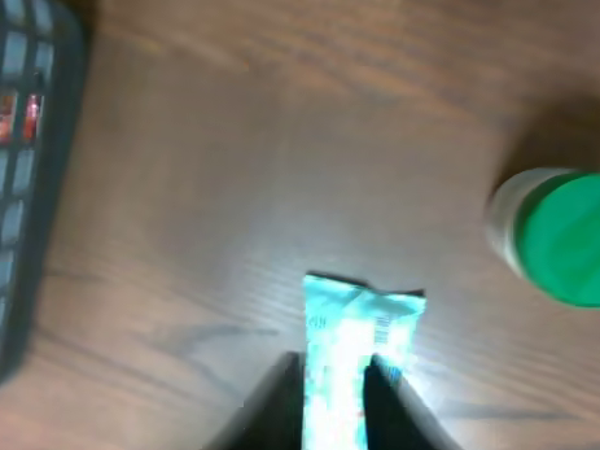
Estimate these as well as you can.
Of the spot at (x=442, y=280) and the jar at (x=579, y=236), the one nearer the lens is the jar at (x=579, y=236).
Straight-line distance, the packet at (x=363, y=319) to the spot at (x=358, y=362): 34 millimetres.
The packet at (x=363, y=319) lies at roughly 307 millimetres from the camera.
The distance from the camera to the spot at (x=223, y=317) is 329 millimetres.
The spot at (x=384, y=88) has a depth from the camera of 277 millimetres.
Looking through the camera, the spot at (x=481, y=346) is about 293 millimetres away.
